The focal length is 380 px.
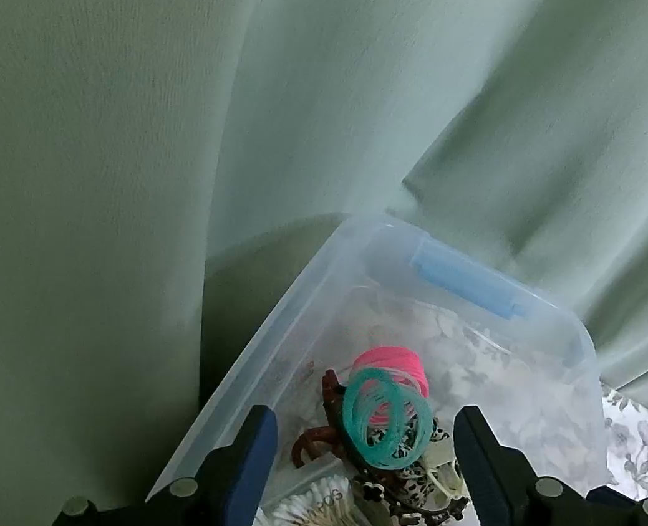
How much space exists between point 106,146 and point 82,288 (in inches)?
2.95

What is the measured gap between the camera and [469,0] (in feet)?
0.73

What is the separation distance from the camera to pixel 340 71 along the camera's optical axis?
26.7 centimetres

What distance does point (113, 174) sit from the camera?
161mm

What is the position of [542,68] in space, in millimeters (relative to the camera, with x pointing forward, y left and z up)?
(264, -181, 178)

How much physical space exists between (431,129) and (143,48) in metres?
0.27

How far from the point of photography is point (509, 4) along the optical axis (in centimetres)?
23.4

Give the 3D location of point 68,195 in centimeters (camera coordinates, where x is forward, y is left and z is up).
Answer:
(14.4, 11.5, 3.4)

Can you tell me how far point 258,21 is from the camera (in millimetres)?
240

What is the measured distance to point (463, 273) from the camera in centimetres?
27.9

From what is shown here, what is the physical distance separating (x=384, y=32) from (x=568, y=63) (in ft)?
0.51

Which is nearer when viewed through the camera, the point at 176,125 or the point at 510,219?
the point at 176,125

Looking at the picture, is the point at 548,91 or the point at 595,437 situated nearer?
the point at 595,437

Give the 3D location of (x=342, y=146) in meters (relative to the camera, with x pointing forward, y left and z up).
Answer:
(0.313, -0.014, 0.098)

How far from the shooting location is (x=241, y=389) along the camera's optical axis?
0.16m

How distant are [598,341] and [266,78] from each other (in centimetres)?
46.2

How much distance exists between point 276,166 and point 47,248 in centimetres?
21.3

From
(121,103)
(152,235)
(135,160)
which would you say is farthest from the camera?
(152,235)

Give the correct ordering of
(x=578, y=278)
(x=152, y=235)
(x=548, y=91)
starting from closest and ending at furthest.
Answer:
(x=152, y=235)
(x=548, y=91)
(x=578, y=278)

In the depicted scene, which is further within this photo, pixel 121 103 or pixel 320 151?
pixel 320 151

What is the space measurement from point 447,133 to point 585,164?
0.14 meters

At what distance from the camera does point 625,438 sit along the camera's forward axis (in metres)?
0.36

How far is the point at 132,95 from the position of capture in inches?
5.80
